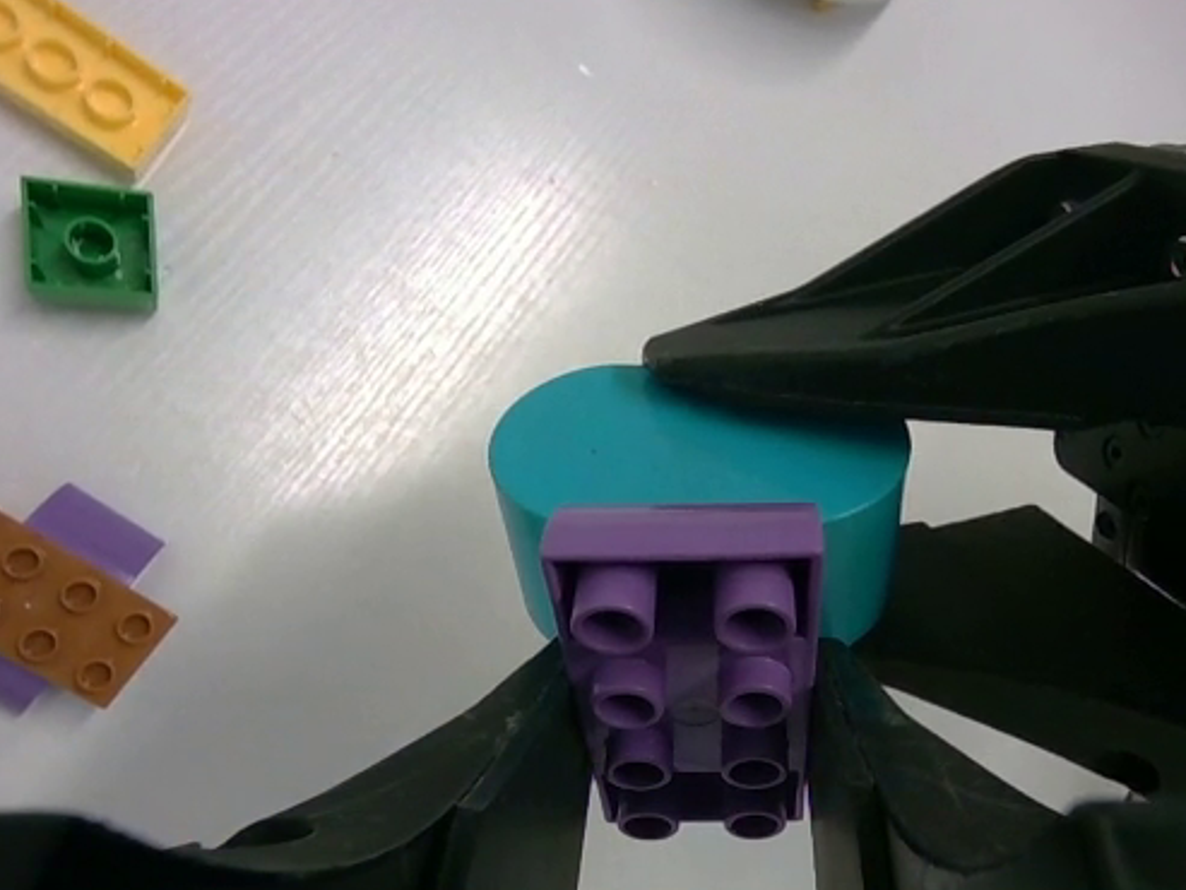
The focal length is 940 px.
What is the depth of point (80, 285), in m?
0.269
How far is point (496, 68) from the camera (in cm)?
34.7
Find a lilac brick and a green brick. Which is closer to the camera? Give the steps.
Lilac brick: pixel (686, 602), depth: about 11.1 cm
Green brick: pixel (87, 229), depth: about 27.0 cm
Comparison: 11.1 < 27.0
Closer to the camera: lilac brick
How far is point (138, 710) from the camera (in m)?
0.289
